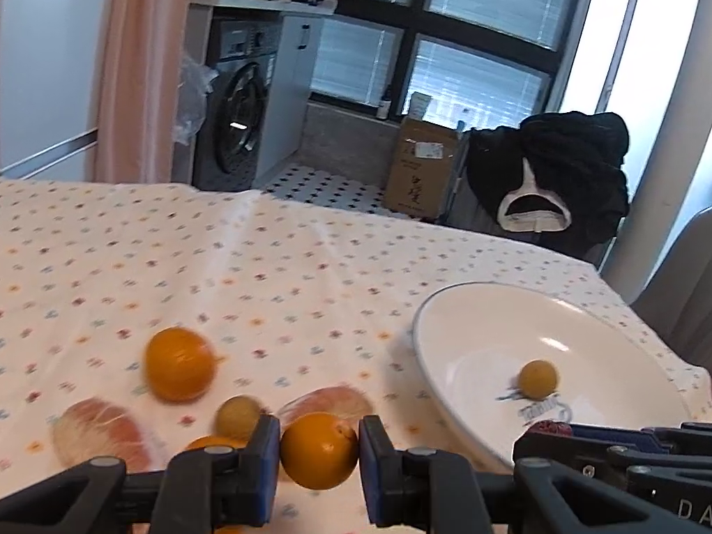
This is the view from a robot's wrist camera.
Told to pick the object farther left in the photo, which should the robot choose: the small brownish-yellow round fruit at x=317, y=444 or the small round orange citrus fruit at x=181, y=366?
the small round orange citrus fruit

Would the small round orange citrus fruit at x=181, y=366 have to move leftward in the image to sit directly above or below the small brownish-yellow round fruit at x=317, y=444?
no

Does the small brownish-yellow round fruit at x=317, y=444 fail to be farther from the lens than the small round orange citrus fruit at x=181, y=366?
yes

